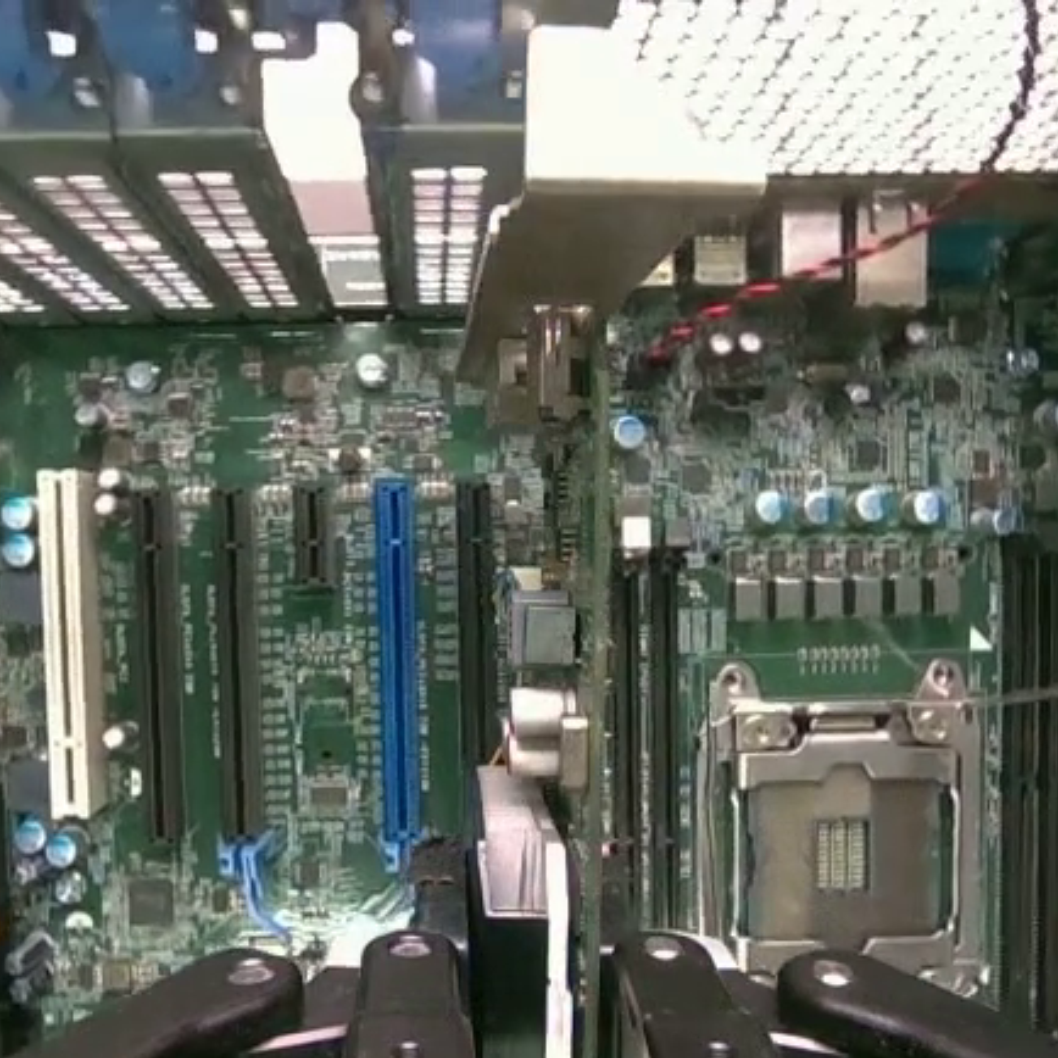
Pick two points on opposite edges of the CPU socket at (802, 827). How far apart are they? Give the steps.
Real size ~ 7.6 cm
Opposite edges: (703, 827), (981, 827)
Size in pixels = 981 - 703 = 278 px
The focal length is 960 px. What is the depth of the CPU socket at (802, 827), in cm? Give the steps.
Distance = focal length * real size / size in pixels = 960 * 7.6 / 278 = 26.2 cm
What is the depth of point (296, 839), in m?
0.25
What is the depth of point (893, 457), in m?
0.25
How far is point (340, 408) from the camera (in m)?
0.25
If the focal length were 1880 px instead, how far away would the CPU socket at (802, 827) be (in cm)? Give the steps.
Distance = focal length * real size / size in pixels = 1880 * 7.6 / 278 = 51.4 cm
